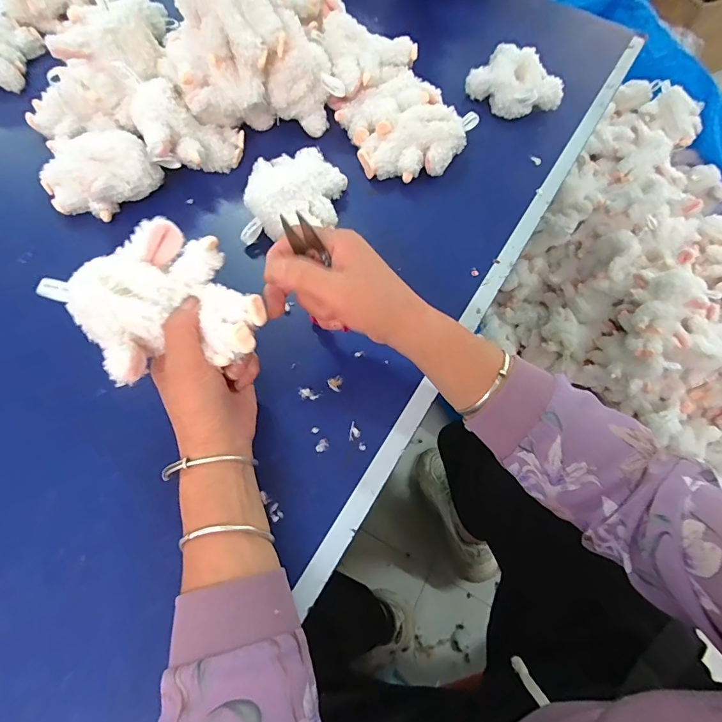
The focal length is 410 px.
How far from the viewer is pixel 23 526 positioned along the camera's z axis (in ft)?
1.087

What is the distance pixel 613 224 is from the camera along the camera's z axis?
0.828 m

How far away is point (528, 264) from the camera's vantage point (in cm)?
92.0

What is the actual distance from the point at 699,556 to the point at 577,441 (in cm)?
9.7

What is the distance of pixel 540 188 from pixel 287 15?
1.125 feet

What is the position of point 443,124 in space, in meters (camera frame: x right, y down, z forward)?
(0.096, -0.275, 0.477)

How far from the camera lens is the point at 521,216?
19.04 inches

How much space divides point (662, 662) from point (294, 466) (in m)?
0.370

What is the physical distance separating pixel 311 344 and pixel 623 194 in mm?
760

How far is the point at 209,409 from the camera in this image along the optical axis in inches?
11.59

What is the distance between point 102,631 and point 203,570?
121 mm

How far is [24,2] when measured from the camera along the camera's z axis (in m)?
0.533

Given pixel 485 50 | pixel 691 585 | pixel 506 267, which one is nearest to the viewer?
pixel 691 585

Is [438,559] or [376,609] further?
[438,559]

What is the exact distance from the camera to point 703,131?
0.916 m

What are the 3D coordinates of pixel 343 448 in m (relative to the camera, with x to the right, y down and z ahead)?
(-0.016, 0.078, 0.365)

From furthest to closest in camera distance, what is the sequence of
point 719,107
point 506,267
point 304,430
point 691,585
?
1. point 719,107
2. point 506,267
3. point 304,430
4. point 691,585

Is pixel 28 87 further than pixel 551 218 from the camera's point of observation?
No

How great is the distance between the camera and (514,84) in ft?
1.720

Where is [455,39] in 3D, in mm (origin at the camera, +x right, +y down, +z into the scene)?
(157, -530, 677)

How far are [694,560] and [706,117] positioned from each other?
1.112 m

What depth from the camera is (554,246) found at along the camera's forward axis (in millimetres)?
919
